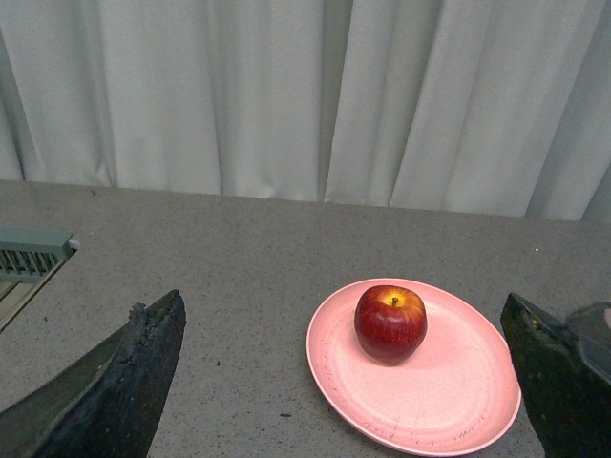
- Of the two, the point at 154,245 and the point at 48,198, which one is farther back? Reply in plain English.
- That would be the point at 48,198.
- Relative to the camera, is the point at 286,299 nearer than the point at 533,274?
- Yes.
- Checking: how far is the point at 419,396 from my camera right now, in centimetres? Reply in plain English.
- I'd say 39.2 centimeters.
- For this image, determine the depth of the point at 15,265. I need it in centimetres. Reply in plain English.
- Close to 61.2 centimeters.
- What is the distance between the camera and the point at 52,48, in centimetres? Reply in plain English.
- About 62.1 centimeters from the camera.
